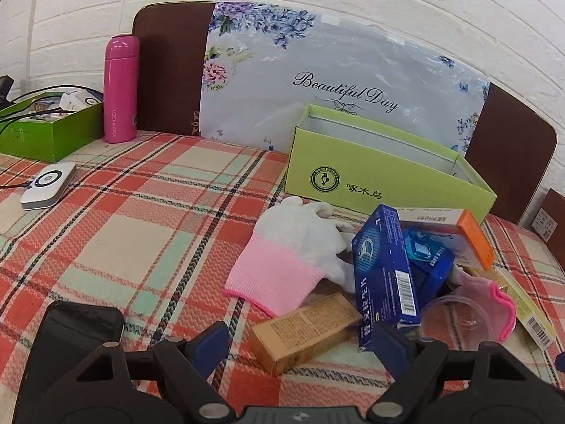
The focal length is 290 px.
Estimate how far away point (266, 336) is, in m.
0.18
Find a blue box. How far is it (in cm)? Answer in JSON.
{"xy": [386, 292], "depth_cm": 20.1}
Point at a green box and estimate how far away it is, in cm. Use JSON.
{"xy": [353, 162], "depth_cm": 32.7}
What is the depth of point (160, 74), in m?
0.41
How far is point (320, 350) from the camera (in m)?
0.20
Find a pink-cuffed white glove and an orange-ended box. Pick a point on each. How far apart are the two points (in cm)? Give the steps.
Pink-cuffed white glove: pixel (294, 245), depth ≈ 24.1 cm
Orange-ended box: pixel (456, 230), depth ≈ 22.0 cm
Gap across the image ≈ 13.6 cm
Depth gap = 24.1 - 22.0 = 2.1 cm
Straight-line distance = sqrt(gap across the image^2 + depth gap^2) = sqrt(13.6^2 + 2.1^2) = 13.8 cm
